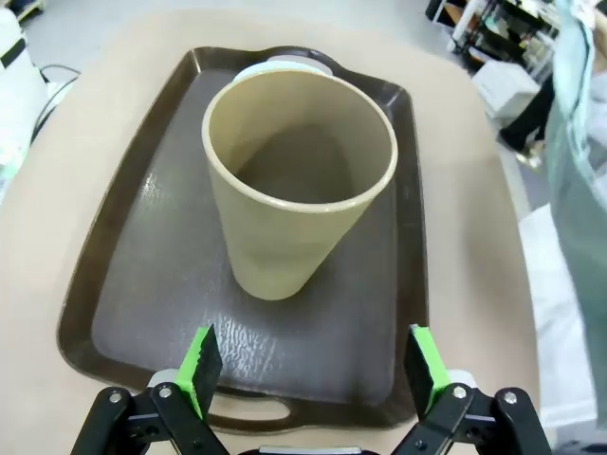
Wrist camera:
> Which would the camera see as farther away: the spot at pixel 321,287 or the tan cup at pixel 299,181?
the spot at pixel 321,287
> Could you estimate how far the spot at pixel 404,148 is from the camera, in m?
0.356 m
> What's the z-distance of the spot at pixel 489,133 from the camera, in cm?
43.1 cm
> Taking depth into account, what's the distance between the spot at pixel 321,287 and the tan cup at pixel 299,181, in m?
0.095 m
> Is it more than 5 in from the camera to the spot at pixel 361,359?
yes
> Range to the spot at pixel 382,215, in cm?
32.2 cm
